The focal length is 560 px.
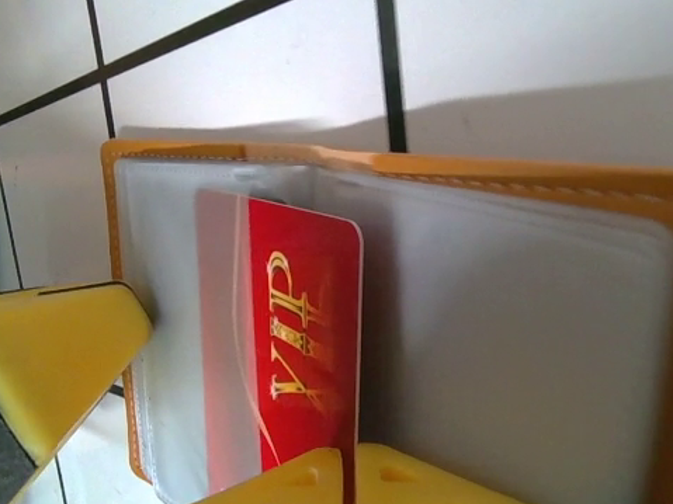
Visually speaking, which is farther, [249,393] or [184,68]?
[184,68]

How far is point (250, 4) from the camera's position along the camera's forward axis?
11.5cm

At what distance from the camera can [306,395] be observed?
0.092m

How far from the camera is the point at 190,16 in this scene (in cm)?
12.8

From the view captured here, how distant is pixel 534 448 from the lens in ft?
0.243

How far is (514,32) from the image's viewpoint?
80 millimetres

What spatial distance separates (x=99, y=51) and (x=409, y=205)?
118 millimetres

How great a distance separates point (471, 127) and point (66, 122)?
0.143m

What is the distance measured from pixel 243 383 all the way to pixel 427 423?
0.133 ft

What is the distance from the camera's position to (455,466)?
8.3cm

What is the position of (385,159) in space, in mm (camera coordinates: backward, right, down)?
(-94, 8, -16)

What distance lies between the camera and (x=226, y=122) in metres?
0.126

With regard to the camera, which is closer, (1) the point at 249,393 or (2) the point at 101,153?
(1) the point at 249,393

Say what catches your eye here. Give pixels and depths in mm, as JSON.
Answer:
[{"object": "red credit card marked VIP", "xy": [304, 351], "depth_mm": 92}]

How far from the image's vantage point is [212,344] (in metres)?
0.119

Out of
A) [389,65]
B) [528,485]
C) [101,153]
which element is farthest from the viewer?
[101,153]

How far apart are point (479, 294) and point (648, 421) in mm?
26

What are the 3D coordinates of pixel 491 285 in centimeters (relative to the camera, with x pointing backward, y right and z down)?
(-7.7, 2.1, 0.5)
